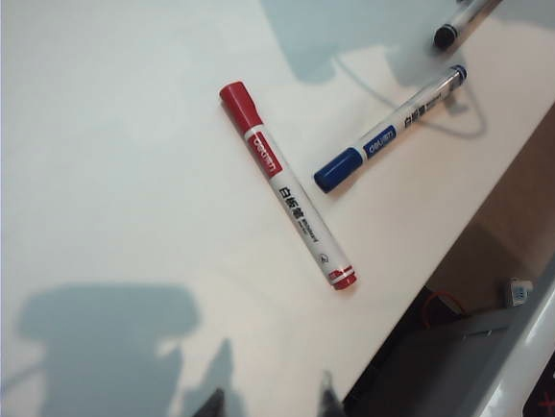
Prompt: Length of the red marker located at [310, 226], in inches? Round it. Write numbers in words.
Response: six inches

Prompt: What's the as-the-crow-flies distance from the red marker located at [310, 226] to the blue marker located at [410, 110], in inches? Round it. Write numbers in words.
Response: four inches

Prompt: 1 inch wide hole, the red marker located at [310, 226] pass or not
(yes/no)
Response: yes

